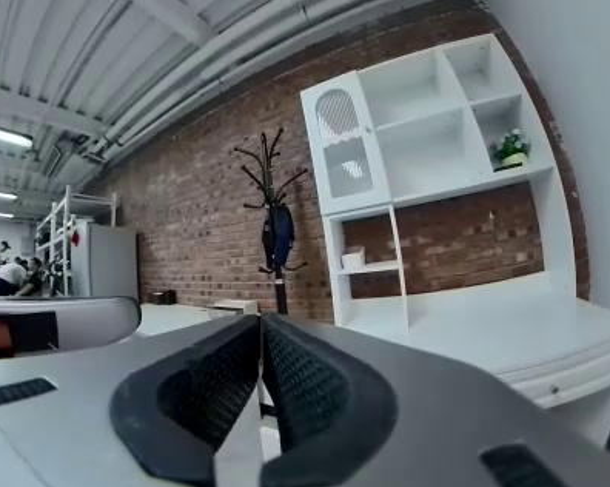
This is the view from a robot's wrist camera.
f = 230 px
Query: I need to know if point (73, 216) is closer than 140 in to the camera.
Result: yes
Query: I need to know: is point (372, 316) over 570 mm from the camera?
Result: yes
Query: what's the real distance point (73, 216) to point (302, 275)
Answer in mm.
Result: approx 2642 mm
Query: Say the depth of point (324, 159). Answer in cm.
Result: 103.9 cm.
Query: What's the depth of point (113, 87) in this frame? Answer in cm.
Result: 151.7 cm or so.
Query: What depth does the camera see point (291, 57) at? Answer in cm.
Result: Looks like 142.9 cm.
